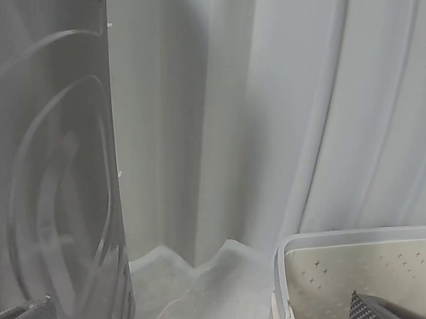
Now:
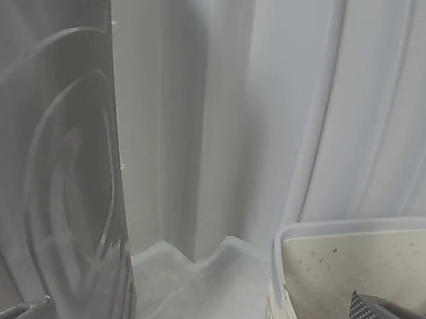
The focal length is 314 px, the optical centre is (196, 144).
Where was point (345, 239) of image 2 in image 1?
[349, 248]
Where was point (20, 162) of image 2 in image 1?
[2, 177]
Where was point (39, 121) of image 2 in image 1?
[24, 131]
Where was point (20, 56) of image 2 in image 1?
[2, 63]
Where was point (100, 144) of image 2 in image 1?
[94, 152]
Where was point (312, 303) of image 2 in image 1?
[315, 314]
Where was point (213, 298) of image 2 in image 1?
[213, 306]
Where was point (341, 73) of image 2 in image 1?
[345, 77]
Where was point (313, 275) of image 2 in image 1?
[317, 286]
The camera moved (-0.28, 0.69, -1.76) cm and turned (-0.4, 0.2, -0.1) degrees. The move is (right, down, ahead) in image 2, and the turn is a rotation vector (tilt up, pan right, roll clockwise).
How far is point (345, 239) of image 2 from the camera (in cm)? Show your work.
Match in image 1: (349, 248)
Lens distortion: too large to triangulate
Depth ≈ 48.2 cm
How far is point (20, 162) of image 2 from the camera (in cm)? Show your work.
Match in image 1: (2, 177)
Lens distortion: too large to triangulate
Depth ≈ 19.0 cm
